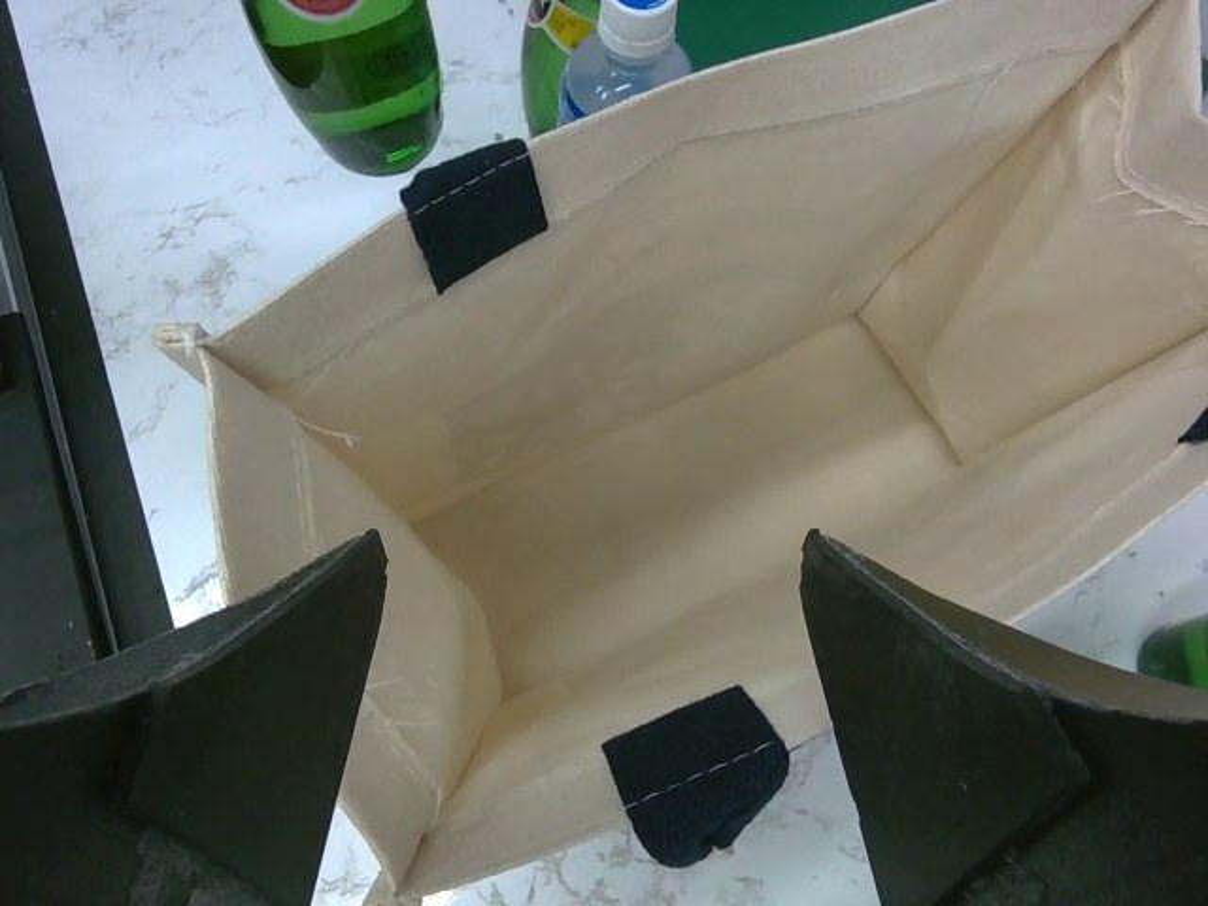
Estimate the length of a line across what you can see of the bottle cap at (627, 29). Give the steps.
Physical span ≈ 3.1 cm
Opposite edges: (597, 29), (674, 29)
Span in the image = 674 - 597 = 77 px
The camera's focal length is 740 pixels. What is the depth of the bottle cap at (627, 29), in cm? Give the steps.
Depth = focal length · physical span / span in the image = 740 · 3.1 / 77 = 29.8 cm
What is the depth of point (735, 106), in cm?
22.1
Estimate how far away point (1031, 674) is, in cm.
7.8
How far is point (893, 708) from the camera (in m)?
0.104
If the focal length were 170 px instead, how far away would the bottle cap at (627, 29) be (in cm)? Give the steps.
Depth = focal length · physical span / span in the image = 170 · 3.1 / 77 = 6.8 cm
